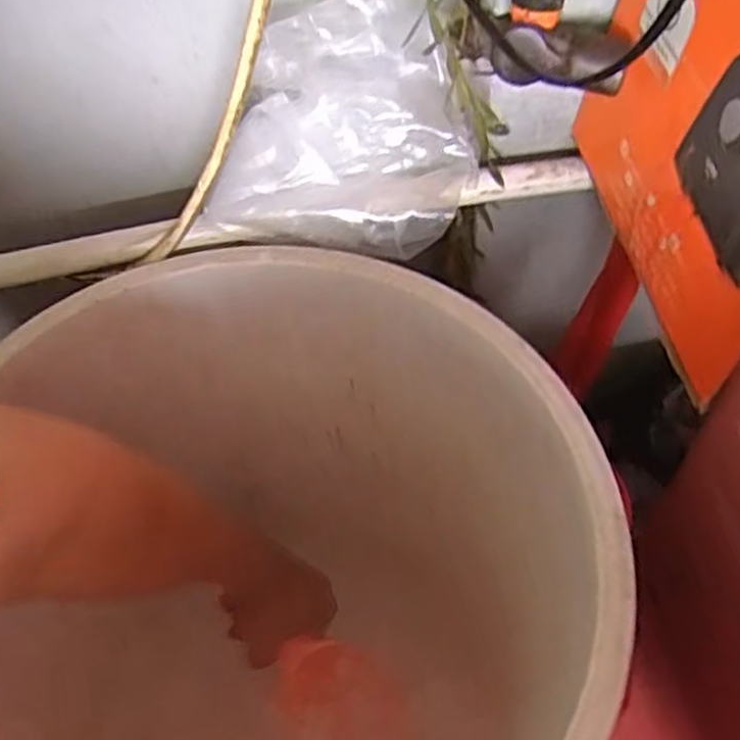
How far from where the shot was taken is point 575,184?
539 millimetres

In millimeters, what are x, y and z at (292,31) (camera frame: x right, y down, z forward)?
(-44, -190, 452)

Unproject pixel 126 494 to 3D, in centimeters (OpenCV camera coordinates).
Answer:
(-12.4, 6.3, 40.5)

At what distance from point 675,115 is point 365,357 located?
23.4 centimetres

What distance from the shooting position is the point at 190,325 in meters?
0.533

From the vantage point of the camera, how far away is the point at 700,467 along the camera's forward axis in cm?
42.7

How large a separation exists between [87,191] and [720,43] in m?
0.403

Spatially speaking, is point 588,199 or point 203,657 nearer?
point 588,199

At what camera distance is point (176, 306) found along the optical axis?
0.518 metres

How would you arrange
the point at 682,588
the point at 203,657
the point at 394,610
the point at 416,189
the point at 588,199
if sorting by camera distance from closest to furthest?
the point at 682,588
the point at 416,189
the point at 588,199
the point at 203,657
the point at 394,610

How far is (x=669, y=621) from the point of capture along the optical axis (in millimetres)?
472

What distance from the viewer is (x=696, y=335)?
0.424 meters

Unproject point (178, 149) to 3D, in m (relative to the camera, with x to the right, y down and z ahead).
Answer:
(-0.132, -0.152, 0.550)

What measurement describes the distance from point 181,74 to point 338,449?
31.0cm

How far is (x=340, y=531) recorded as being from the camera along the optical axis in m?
0.749

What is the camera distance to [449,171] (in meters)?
0.504

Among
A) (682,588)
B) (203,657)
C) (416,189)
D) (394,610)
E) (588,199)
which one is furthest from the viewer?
(394,610)

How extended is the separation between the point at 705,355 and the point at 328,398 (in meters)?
0.273

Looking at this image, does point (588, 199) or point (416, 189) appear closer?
point (416, 189)

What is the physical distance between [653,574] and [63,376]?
0.391 meters

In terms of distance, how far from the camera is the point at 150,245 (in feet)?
1.695

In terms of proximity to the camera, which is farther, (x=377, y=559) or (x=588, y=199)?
(x=377, y=559)
